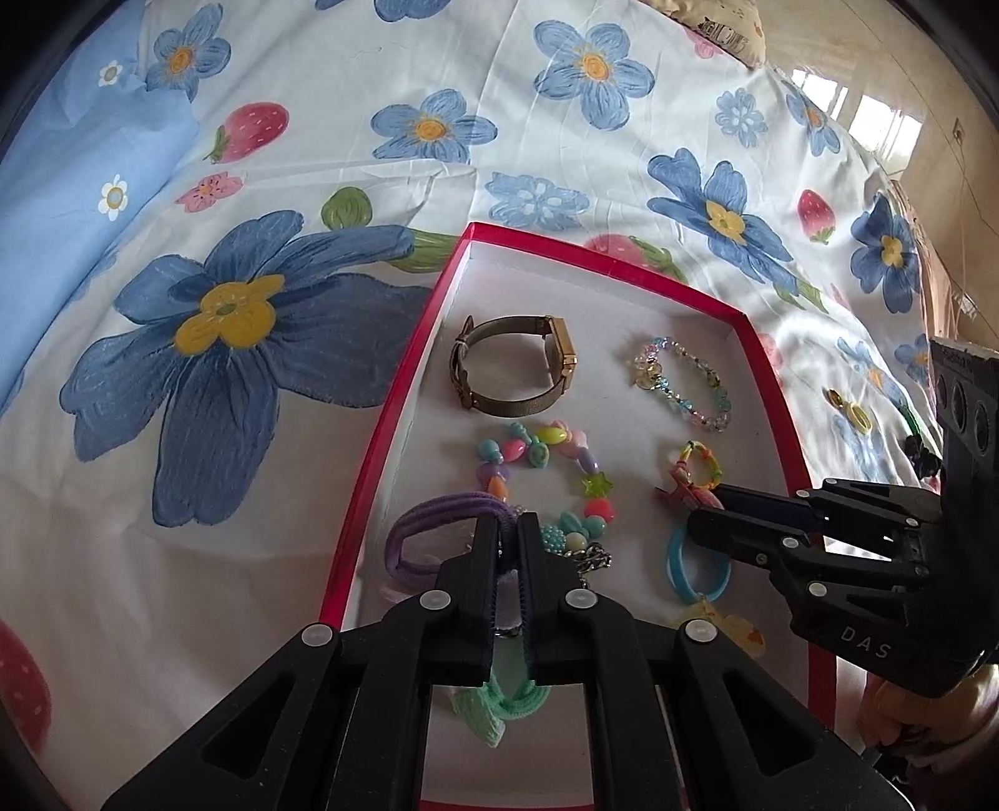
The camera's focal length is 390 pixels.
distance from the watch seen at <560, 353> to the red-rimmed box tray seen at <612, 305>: 0.093 m
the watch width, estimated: 0.057 m
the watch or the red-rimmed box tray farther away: The red-rimmed box tray
